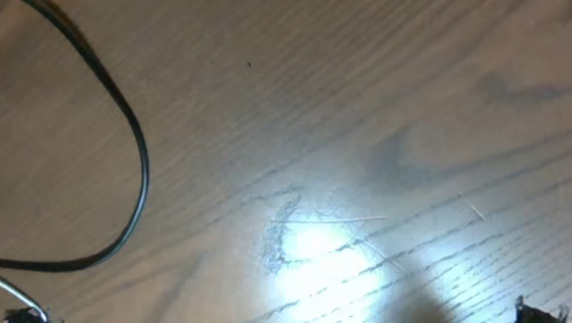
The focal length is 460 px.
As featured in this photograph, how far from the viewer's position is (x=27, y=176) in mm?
309

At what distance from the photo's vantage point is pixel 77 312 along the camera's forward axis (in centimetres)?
33.6

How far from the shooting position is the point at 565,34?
0.26 metres

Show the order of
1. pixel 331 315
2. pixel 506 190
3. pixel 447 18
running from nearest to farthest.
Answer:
1. pixel 447 18
2. pixel 506 190
3. pixel 331 315

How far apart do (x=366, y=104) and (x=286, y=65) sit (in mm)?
53

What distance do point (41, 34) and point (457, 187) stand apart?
27.5 cm

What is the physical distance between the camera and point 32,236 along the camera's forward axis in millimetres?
321

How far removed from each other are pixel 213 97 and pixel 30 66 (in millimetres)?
121

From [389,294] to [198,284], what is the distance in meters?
0.13

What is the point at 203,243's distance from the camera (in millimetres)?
310

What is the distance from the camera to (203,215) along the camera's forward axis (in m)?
0.30

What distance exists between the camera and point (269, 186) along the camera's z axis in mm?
294

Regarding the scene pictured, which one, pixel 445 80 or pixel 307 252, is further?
pixel 307 252

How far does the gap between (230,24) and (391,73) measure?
9.8cm

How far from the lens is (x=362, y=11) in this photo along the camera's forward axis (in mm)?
262

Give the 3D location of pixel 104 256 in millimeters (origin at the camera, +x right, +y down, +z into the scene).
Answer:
(-131, 68, 320)

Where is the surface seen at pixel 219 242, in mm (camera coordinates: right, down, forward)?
(-46, 56, 308)

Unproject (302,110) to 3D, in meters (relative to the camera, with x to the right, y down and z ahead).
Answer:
(0.009, -0.031, 0.280)

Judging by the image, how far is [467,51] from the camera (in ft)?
0.86

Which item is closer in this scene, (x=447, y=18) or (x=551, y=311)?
(x=447, y=18)

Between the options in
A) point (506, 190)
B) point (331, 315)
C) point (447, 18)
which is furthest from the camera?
point (331, 315)

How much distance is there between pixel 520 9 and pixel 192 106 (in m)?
0.19
